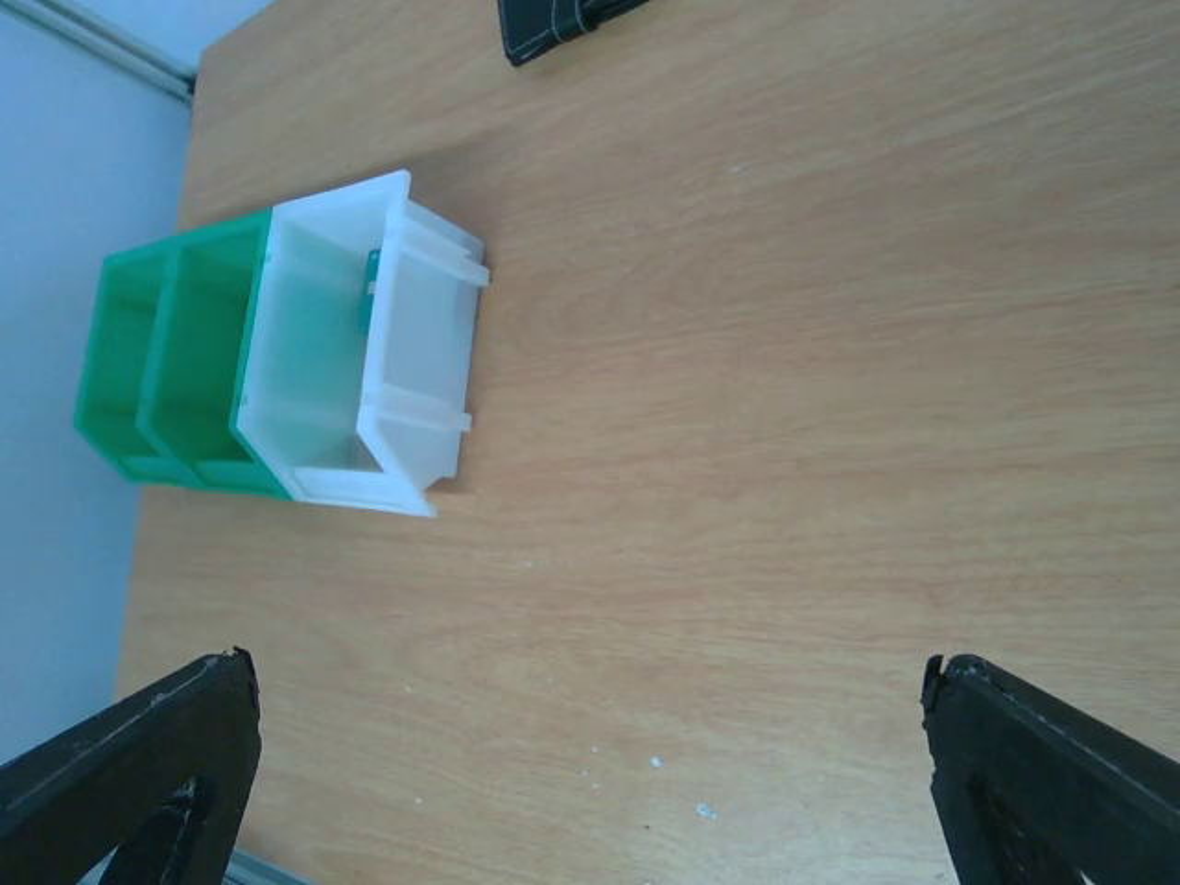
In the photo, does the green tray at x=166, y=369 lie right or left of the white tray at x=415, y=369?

left

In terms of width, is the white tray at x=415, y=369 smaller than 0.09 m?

No.

